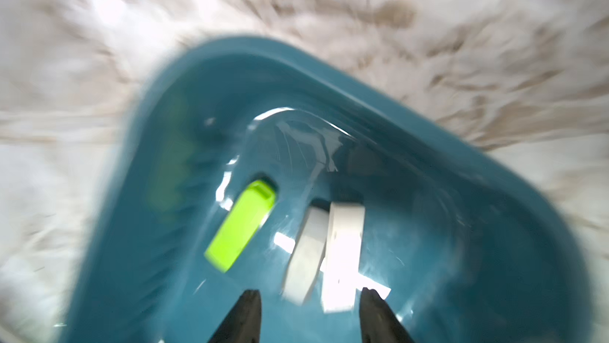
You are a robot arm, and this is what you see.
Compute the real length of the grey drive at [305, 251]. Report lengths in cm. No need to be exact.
approximately 6 cm

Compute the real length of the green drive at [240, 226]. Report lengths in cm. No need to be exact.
approximately 6 cm

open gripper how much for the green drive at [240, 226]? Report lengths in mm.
approximately 19 mm

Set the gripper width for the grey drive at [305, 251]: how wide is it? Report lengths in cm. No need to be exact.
approximately 2 cm

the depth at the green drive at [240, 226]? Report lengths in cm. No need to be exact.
approximately 15 cm

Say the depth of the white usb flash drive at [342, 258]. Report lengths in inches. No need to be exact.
approximately 5 in

